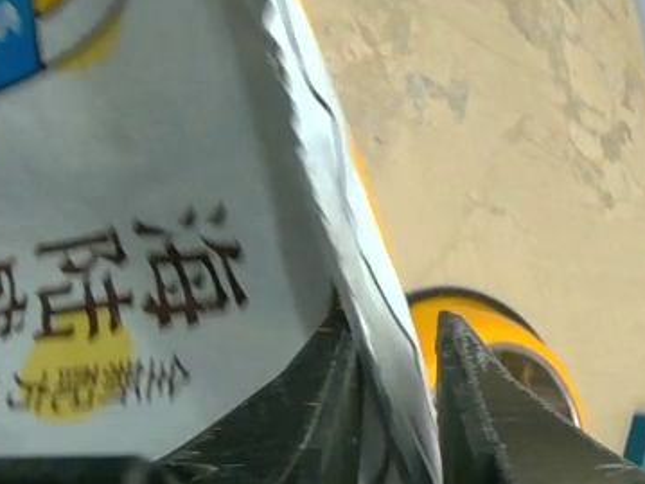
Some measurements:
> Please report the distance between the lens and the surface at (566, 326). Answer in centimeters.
56.9
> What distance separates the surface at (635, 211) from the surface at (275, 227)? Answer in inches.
21.4
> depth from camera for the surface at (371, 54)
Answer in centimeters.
50.3
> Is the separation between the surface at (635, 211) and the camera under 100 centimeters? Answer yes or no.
Yes
